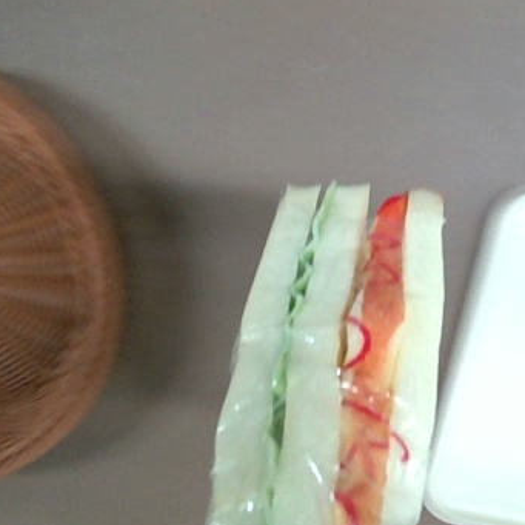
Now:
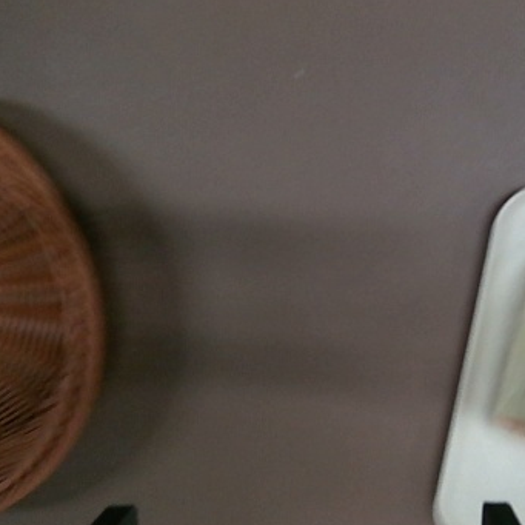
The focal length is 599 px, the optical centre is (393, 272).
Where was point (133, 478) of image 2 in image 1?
[134, 446]
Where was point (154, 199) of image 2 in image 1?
[168, 180]
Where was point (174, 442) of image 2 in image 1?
[176, 414]
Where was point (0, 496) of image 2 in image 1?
[9, 459]
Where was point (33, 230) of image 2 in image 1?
[47, 204]
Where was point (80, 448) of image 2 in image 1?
[84, 417]
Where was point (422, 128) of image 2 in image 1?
[430, 127]
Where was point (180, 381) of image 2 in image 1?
[185, 356]
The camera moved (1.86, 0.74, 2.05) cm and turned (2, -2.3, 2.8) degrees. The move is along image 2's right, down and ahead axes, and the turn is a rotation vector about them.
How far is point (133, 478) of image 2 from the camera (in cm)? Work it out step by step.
Match in image 1: (134, 446)
Lens distortion: small
Corrected for the turn = (134, 446) rotated by (-2, 2.3, -2.8) degrees = (169, 478)
Disparity in x = 169 − 133 = 36 px
Pixels from centre = 169 − 393 = -224 px
Depth = (focal length × move right − pixels from centre × move ahead) ÷ disparity = (599 × 1.86 − (-224) × 2.05) ÷ 36 = (1114.14 − (-459.2)) ÷ 36 = 1573.34 ÷ 36 = 43.7 cm
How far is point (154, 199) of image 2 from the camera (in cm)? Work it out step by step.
Match in image 1: (168, 180)
Lens distortion: small
Corrected for the turn = (168, 180) rotated by (-2, 2.3, -2.8) degrees = (192, 213)
Disparity in x = 192 − 154 = 38 px
Pixels from centre = 192 − 393 = -201 px
Depth = (focal length × move right − pixels from centre × move ahead) ÷ disparity = (599 × 1.86 − (-201) × 2.05) ÷ 38 = (1114.14 − (-412.05)) ÷ 38 = 1526.19 ÷ 38 = 40.2 cm
